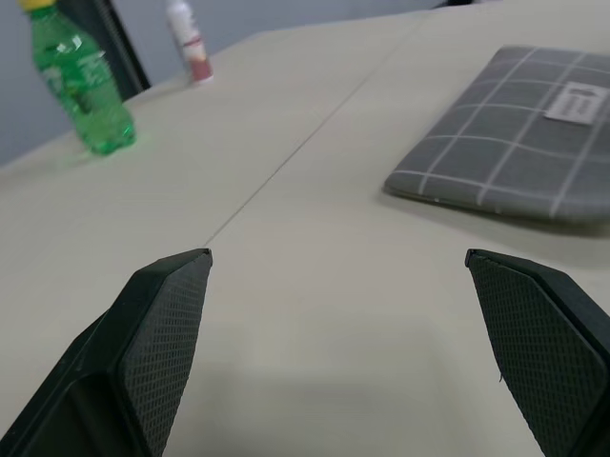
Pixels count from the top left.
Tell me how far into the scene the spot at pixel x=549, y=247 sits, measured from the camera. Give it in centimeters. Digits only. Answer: 17.0
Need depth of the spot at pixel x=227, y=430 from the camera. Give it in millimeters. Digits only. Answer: 122
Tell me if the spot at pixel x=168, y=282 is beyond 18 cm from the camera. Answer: No.
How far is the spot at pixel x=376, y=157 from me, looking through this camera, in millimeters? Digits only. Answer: 277
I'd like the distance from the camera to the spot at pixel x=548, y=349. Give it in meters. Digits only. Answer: 0.069
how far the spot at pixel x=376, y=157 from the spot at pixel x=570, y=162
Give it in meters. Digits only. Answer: 0.120
